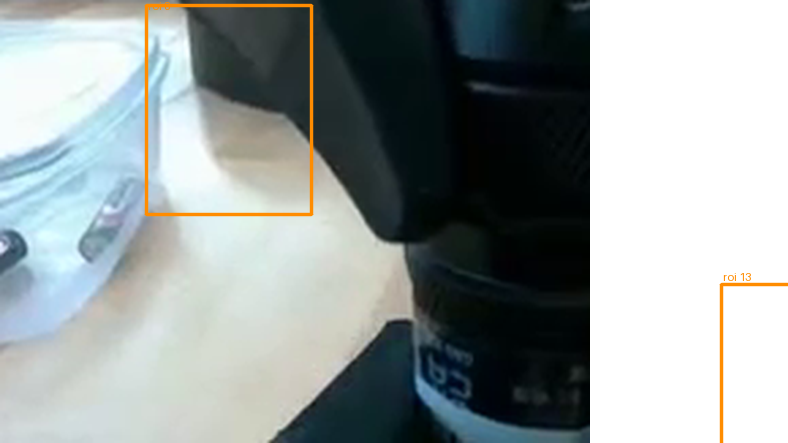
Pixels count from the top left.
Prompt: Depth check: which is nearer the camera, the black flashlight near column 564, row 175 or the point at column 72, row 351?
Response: The black flashlight near column 564, row 175

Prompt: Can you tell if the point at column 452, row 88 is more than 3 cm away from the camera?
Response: Yes

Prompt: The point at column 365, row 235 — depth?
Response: Approximately 25.6 cm

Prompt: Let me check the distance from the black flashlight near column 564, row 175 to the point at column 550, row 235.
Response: Approximately 0.5 cm

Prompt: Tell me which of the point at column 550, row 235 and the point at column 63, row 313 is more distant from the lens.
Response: The point at column 63, row 313

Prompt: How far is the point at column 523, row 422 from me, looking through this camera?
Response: Approximately 7.7 cm

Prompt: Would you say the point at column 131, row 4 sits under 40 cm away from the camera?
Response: No

